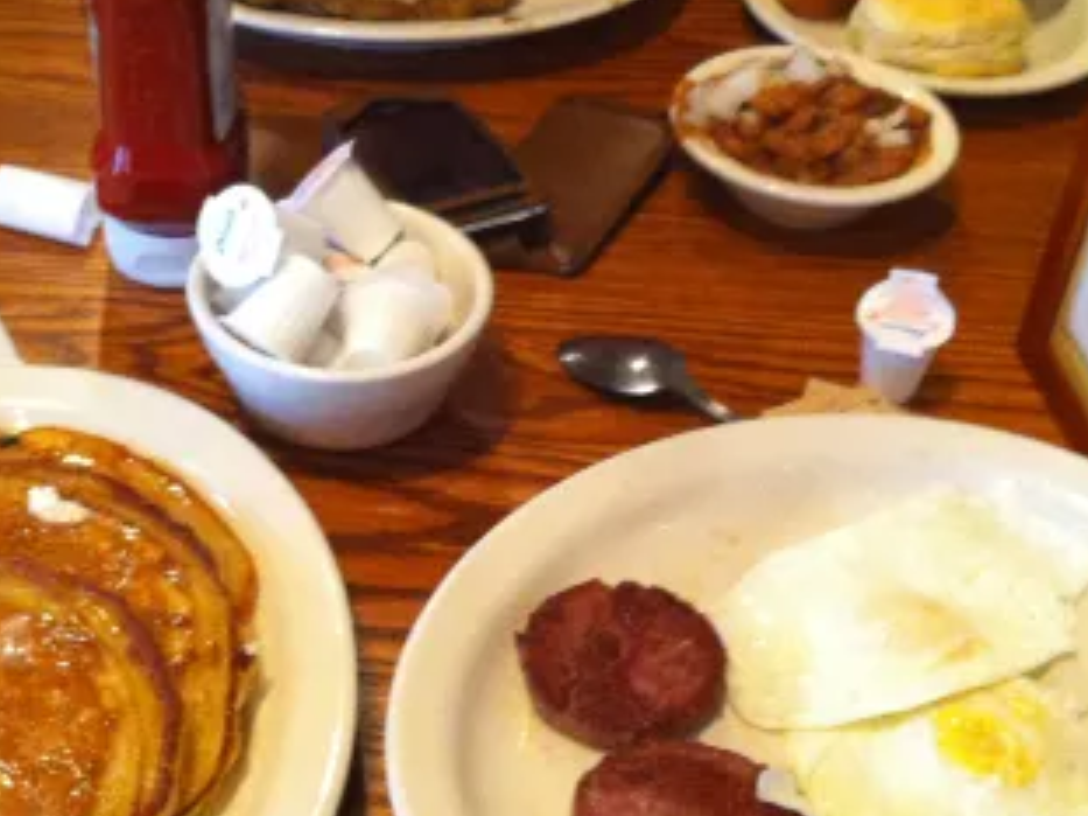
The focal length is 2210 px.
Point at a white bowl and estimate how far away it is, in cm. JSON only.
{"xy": [358, 390], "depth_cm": 77.9}
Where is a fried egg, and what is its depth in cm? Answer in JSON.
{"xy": [900, 611], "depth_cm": 73.0}
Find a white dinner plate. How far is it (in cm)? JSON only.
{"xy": [1051, 40], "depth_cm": 104.2}
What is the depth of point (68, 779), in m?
0.66
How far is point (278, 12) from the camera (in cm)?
103.3
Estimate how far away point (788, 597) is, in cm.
75.1
